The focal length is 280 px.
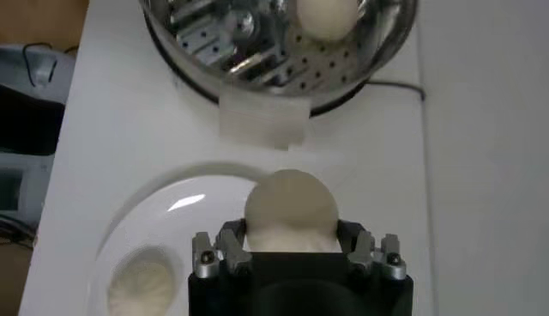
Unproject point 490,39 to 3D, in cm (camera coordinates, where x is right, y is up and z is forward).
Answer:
(30.8, 17.4, 40.3)

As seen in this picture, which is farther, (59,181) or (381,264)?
(59,181)

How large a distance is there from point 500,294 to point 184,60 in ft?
1.521

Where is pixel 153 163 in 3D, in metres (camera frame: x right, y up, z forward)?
(-0.187, -0.006, 0.423)

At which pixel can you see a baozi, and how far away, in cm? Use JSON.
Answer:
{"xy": [290, 210], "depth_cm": 22.1}

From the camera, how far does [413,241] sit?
1.562 feet

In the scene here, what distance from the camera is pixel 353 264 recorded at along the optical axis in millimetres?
149

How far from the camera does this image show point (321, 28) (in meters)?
0.324

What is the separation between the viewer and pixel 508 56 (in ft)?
1.229

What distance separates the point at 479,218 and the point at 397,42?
0.287m

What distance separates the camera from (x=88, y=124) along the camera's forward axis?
1.367 ft

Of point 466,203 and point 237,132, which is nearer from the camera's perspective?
point 237,132

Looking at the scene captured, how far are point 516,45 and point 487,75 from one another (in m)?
0.047

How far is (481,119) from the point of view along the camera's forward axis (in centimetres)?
40.6

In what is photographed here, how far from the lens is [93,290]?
0.364 meters

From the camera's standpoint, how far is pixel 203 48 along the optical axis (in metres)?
0.316

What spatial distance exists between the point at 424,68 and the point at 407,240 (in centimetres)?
32.4

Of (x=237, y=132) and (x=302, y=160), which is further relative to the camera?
(x=302, y=160)
